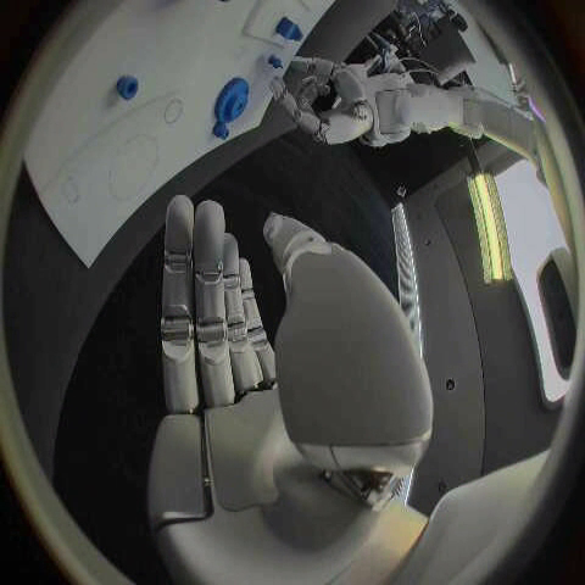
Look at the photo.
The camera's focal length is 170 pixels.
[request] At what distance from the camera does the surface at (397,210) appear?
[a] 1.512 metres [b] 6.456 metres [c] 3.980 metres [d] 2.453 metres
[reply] d
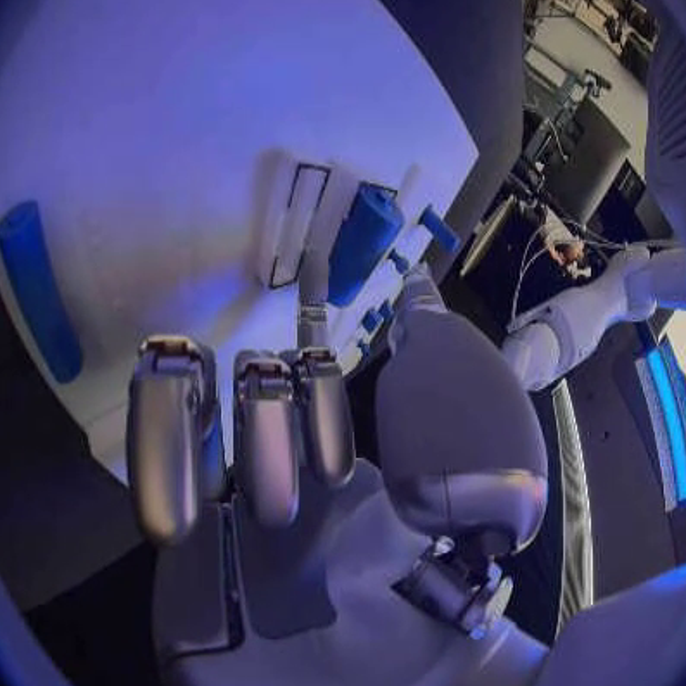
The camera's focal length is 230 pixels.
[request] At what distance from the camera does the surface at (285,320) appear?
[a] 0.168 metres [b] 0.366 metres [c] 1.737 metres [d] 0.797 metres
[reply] a
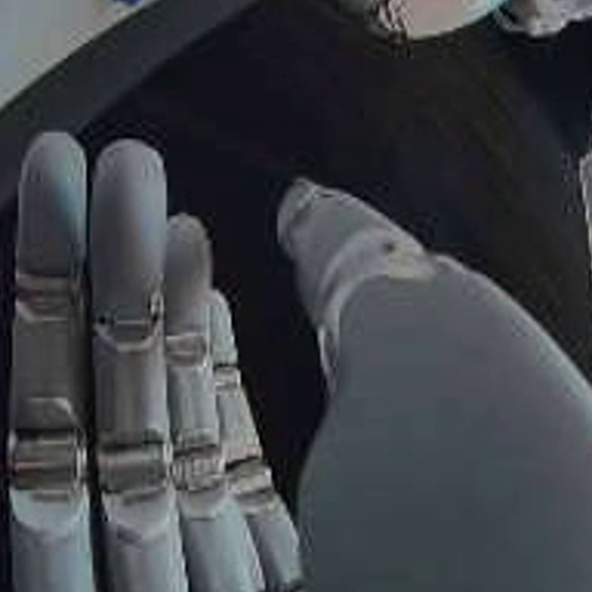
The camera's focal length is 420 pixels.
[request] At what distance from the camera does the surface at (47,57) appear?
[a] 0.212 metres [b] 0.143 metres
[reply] a
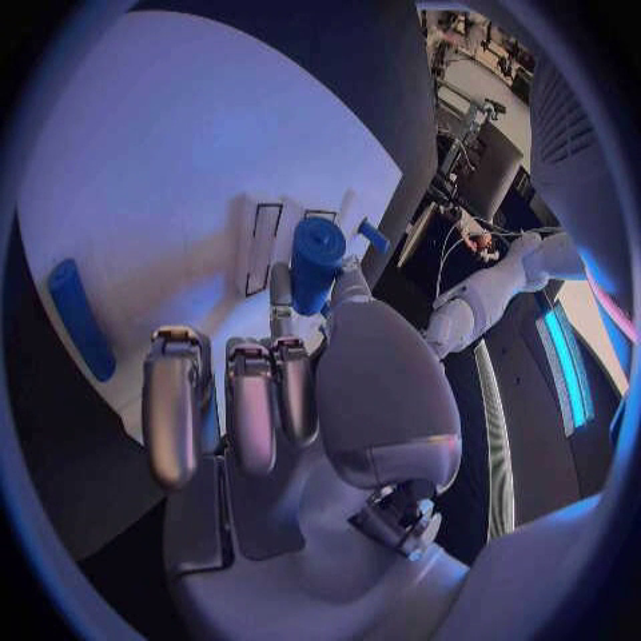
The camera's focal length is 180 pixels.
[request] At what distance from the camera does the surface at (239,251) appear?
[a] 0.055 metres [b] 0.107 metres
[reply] b
